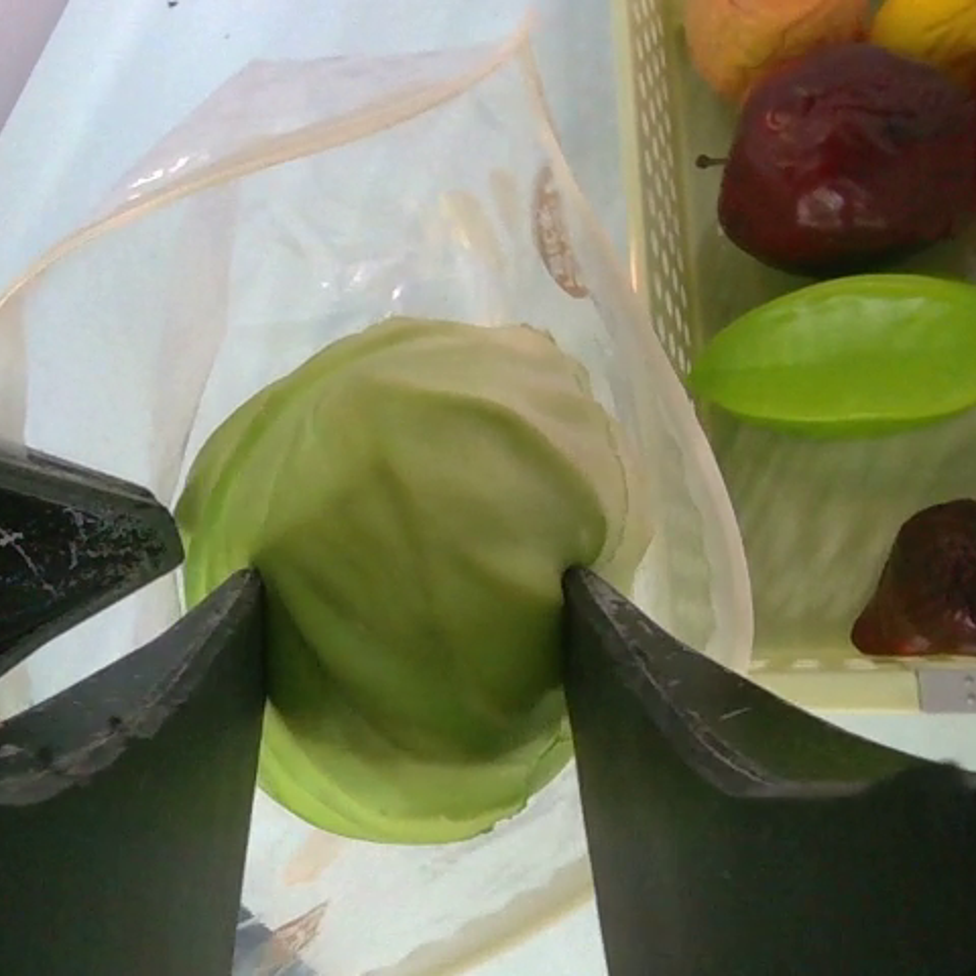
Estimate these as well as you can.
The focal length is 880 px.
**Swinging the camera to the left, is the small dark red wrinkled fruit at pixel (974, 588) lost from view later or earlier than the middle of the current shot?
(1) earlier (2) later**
1

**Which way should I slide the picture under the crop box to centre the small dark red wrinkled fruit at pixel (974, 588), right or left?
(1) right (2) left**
2

